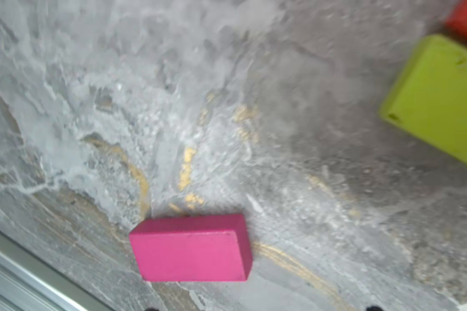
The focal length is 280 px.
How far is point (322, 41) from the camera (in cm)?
11.2
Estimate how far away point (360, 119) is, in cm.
11.8
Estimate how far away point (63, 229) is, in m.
0.174
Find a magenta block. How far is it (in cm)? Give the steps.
Pixel: (189, 247)
Opposite edges: (191, 215), (191, 281)
Span in pixels = 281 - 215 = 66 px
Actual span ~ 3.2 cm
Distance = focal length * actual span / span in pixels = 280 * 3.2 / 66 = 13.6 cm
